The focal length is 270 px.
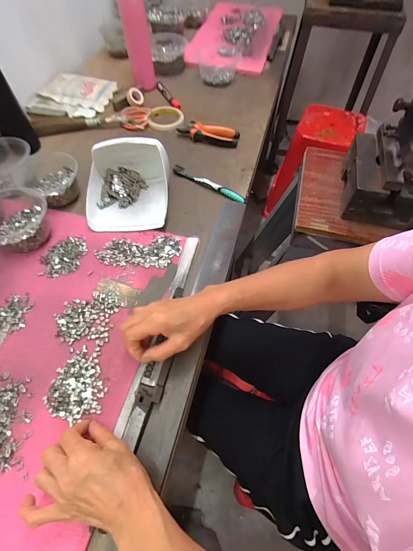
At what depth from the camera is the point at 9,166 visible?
0.621m

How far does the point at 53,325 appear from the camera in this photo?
0.411 metres

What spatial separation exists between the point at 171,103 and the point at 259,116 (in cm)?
23.9

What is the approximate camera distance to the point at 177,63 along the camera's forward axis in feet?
2.826

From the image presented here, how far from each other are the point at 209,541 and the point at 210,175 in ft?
3.284

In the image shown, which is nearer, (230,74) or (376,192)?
(376,192)

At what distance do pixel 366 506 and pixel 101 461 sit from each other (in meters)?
0.255

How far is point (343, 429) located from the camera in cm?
29.4

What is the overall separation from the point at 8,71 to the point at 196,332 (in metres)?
1.132

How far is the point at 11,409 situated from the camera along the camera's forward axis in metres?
0.343

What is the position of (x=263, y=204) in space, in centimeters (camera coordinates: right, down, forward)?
(32.9, -39.6, 158.6)

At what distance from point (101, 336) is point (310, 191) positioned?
55.3 centimetres

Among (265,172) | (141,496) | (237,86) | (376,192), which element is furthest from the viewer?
(265,172)

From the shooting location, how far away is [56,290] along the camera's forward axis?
0.446m

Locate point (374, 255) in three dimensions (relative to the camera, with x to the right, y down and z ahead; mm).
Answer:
(213, -23, 338)

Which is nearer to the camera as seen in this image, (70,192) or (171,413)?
(171,413)

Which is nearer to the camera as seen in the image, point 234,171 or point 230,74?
point 234,171

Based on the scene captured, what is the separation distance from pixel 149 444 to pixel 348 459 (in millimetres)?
237

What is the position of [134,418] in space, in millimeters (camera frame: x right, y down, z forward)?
(-90, 183, 328)

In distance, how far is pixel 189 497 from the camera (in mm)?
814

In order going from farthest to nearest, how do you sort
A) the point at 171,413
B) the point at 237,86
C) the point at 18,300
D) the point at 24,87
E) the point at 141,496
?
1. the point at 24,87
2. the point at 237,86
3. the point at 18,300
4. the point at 171,413
5. the point at 141,496

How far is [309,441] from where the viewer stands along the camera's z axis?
1.292 ft

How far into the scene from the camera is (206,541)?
0.719 metres
